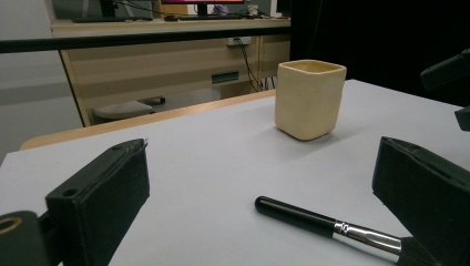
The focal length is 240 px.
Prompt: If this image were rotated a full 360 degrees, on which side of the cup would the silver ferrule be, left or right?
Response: right

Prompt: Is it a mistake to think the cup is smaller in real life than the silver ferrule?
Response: yes

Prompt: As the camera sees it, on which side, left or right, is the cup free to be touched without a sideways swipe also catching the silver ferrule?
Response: left

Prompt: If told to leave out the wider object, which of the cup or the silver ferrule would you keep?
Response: the silver ferrule

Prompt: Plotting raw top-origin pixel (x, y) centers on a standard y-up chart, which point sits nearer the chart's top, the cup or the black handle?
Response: the black handle

